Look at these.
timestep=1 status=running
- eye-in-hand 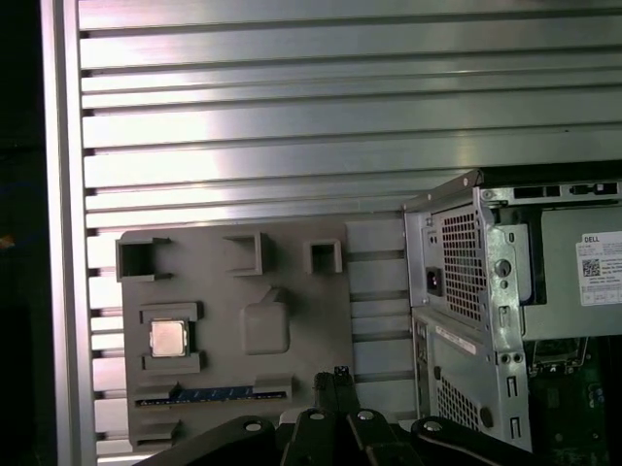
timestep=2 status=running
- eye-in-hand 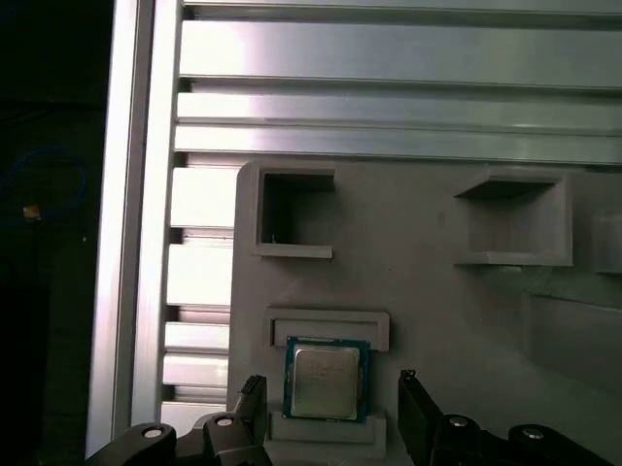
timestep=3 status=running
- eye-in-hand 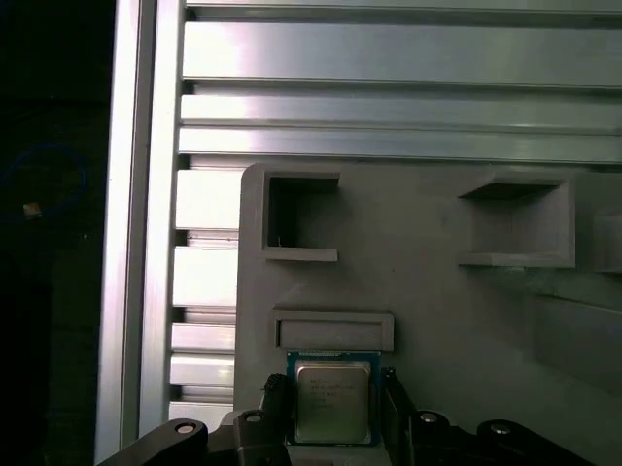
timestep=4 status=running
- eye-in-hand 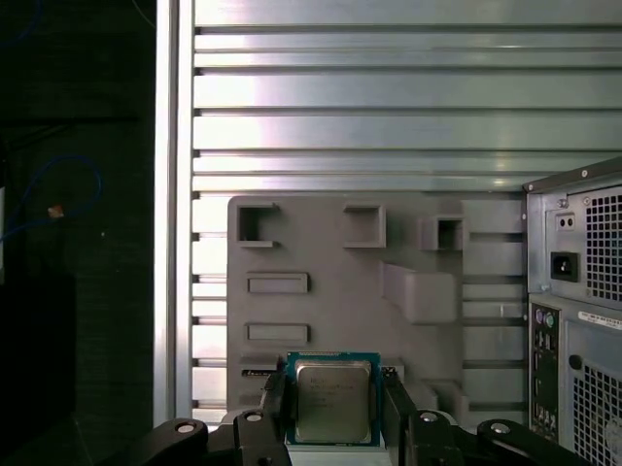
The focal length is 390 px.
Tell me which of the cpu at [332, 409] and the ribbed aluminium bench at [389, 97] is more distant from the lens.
The ribbed aluminium bench
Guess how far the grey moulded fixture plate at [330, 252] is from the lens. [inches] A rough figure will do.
14 inches
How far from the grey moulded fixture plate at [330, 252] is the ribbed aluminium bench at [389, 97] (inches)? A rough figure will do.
6 inches
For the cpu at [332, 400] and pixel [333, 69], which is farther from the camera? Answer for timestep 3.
Pixel [333, 69]
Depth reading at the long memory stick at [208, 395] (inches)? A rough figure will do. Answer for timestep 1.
14 inches
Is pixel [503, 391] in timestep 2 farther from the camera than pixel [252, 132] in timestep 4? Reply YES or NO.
NO
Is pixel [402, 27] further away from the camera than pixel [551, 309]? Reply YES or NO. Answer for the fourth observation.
YES
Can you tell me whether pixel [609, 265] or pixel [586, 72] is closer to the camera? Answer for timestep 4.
Pixel [609, 265]
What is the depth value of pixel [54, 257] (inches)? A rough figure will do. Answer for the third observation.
43 inches
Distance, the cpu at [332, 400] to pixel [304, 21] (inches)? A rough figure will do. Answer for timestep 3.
7 inches
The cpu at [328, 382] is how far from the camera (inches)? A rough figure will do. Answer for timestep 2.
7 inches
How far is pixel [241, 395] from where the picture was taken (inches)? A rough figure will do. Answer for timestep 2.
5 inches
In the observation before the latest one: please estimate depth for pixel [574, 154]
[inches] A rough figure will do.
8 inches
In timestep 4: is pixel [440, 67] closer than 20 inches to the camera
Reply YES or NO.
YES
